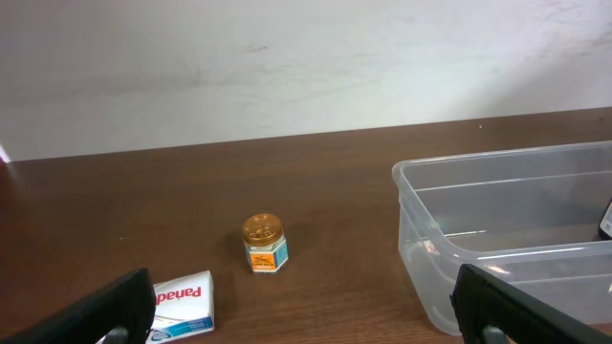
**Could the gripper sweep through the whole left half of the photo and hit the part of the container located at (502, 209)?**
No

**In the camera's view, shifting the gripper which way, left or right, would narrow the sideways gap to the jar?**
Left

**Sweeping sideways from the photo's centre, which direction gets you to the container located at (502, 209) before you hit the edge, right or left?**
Right

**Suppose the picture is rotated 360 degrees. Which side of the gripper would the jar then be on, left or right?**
Left

